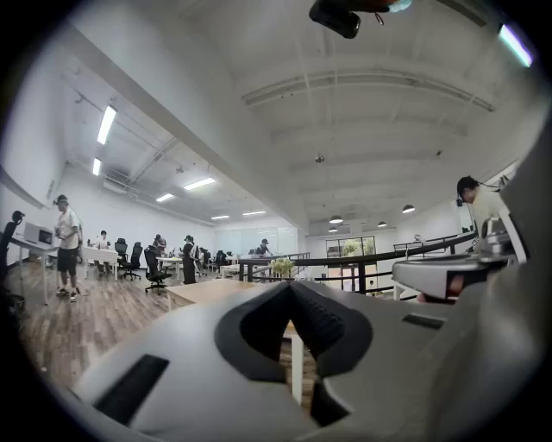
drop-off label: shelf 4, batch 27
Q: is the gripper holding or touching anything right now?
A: it doesn't seem to be holding anything, there's just a gap between its black fingers.
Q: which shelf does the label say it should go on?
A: shelf 4
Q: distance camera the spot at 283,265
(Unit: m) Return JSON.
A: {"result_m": 1.05}
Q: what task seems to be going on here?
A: no clear task is under way, just an open gripper in a big room where people are standing around desks.
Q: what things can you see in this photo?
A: people, office chairs, desks, ceiling lights, a railing, a green plant, windows, gripper fingers
